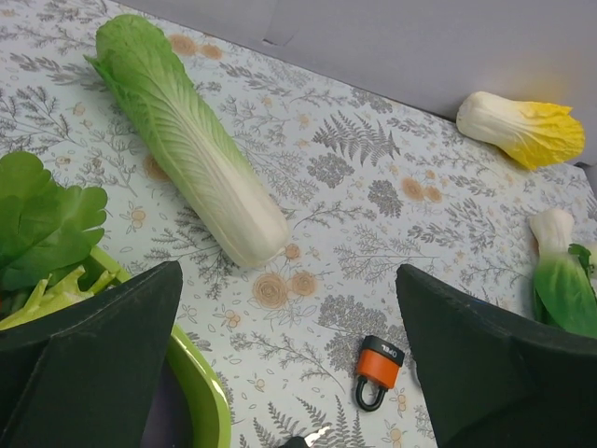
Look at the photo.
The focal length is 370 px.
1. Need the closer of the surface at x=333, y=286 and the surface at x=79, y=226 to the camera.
surface at x=79, y=226
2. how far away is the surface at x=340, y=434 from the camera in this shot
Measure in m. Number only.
0.357
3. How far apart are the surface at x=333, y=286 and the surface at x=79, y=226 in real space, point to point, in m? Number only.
0.270
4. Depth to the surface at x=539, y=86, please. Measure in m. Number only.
0.629
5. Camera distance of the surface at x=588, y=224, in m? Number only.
0.712
